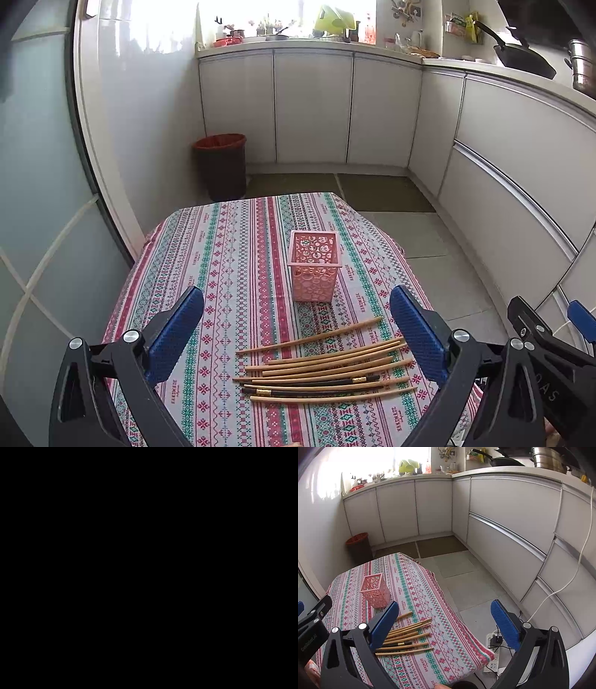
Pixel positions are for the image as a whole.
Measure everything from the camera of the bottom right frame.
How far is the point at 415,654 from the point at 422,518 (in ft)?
4.06

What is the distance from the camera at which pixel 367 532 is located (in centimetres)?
102.0

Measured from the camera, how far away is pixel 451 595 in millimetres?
736

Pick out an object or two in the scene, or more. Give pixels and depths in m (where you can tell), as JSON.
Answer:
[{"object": "pink holder", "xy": [375, 591], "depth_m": 0.303}, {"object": "power strip", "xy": [493, 665]}, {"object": "chopsticks", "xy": [419, 636], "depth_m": 0.287}]

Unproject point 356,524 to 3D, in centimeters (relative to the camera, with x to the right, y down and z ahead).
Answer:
(-97.4, -50.0, 90.7)

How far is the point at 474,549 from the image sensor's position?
0.99m

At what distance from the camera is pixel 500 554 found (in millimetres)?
675

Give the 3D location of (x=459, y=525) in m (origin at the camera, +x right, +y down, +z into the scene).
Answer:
(0.152, -0.474, 1.158)

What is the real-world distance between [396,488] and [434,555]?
81.6 cm

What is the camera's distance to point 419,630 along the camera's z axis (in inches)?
11.92

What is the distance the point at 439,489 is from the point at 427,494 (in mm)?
145

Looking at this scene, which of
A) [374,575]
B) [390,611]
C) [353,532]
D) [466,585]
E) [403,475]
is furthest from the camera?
[403,475]

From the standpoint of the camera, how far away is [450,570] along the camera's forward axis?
92.6cm

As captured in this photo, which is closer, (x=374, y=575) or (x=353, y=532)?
(x=374, y=575)

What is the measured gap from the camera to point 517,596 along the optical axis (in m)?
0.59

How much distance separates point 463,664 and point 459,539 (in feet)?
4.12

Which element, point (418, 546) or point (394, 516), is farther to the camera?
point (418, 546)

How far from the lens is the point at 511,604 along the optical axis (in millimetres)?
644
